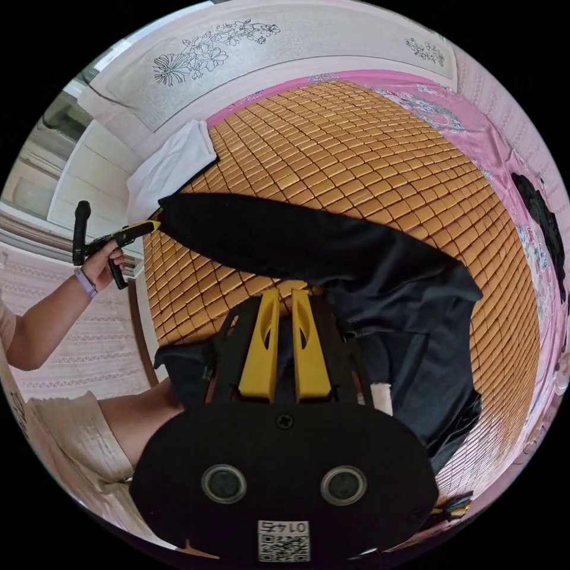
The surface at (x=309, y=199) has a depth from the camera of two hundred fifty-nine millimetres.
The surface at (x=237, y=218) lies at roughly two hundred eighty-three millimetres from the camera.
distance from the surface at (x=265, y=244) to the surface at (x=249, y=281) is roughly sixty-four millimetres
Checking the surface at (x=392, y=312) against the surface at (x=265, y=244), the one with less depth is the surface at (x=392, y=312).
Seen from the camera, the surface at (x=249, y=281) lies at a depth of two hundred sixty-two millimetres.
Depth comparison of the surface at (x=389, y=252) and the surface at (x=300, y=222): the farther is the surface at (x=300, y=222).
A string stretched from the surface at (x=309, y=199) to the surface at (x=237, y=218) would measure one hundred thirty-two millimetres.
